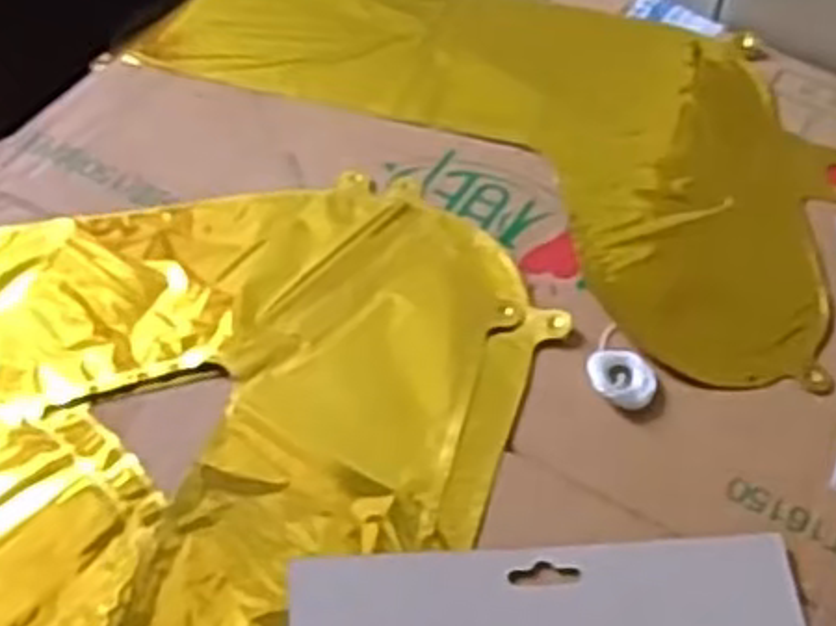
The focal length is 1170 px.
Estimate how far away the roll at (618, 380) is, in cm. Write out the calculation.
Edges: (588, 380), (658, 380)
Physical size ≈ 3.0 cm
Size in pixels = 658 - 588 = 70 px
Distance = focal length · physical size / size in pixels = 1170 · 3.0 / 70 = 50.1 cm
